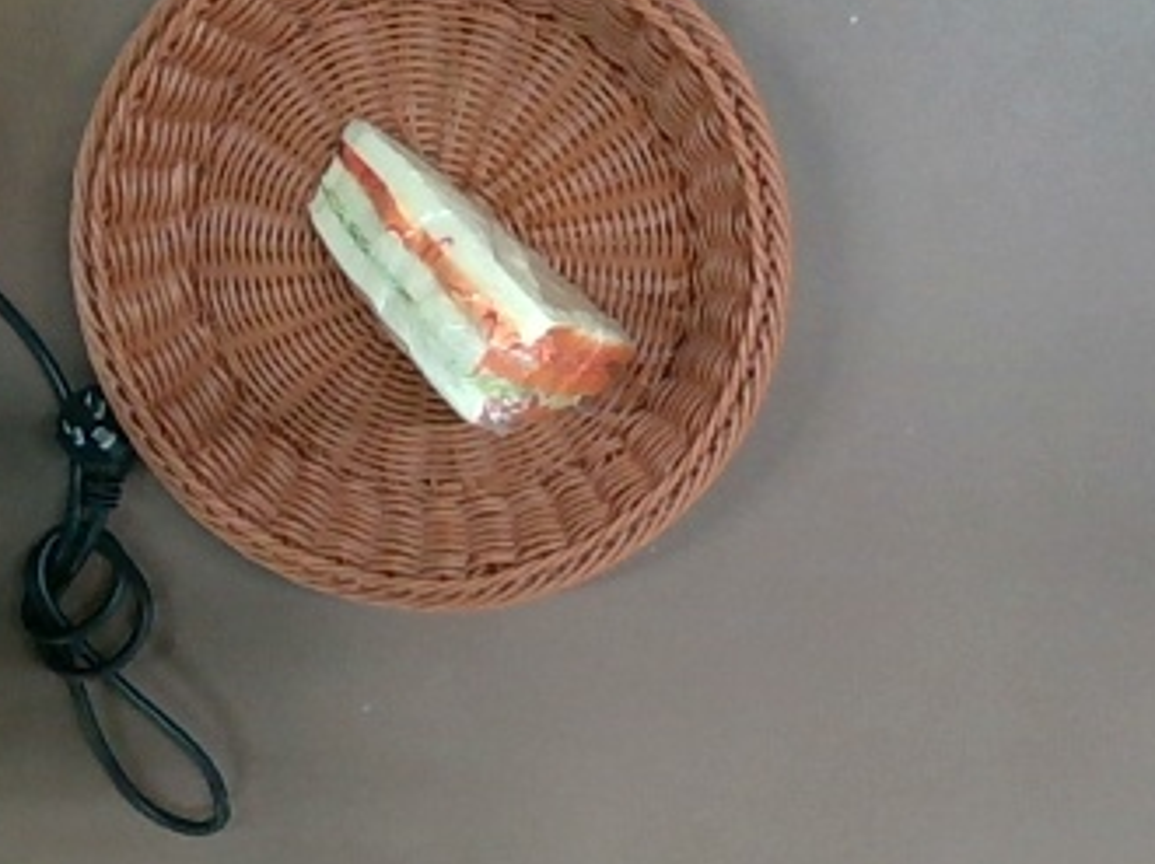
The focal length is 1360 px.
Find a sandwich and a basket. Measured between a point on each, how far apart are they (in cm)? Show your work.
Sandwich: pixel (470, 278), depth ≈ 50.0 cm
Basket: pixel (197, 134), depth ≈ 57.4 cm
Offset in the image plane ≈ 14.1 cm
Depth offset = 57.4 - 50.0 = 7.4 cm
Straight-line distance = √(offset in the image plane² + depth offset²) = √(14.1² + 7.4²) = 15.9 cm
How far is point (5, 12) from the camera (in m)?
0.583
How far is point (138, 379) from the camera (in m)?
0.569
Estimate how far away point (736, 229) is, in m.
0.550
